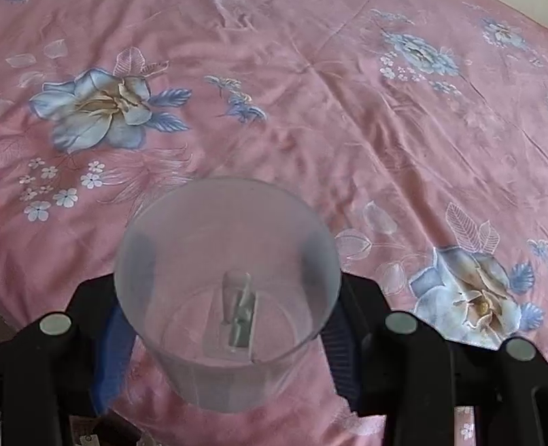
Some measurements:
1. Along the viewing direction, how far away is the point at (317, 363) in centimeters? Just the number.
41.5
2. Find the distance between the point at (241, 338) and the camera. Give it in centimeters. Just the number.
11.2
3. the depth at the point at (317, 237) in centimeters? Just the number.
11.7
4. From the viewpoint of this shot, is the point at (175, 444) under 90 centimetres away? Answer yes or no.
yes
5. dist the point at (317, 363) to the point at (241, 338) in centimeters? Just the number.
32.8
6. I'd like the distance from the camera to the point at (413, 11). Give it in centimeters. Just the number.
119.8
